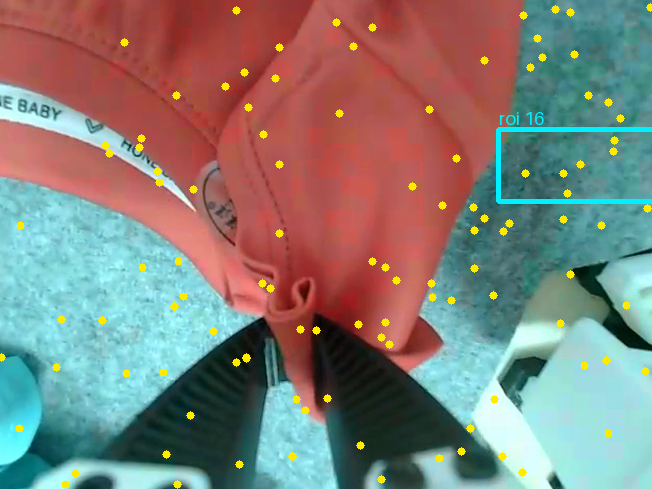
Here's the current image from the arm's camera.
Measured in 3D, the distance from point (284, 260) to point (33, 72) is 3 inches.
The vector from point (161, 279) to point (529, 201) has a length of 5 inches.
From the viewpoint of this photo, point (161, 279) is 7 inches away.
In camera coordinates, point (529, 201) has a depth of 6 inches.
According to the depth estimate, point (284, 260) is 5 inches from the camera.
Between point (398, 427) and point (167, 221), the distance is 4 inches.
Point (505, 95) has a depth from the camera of 5 inches.
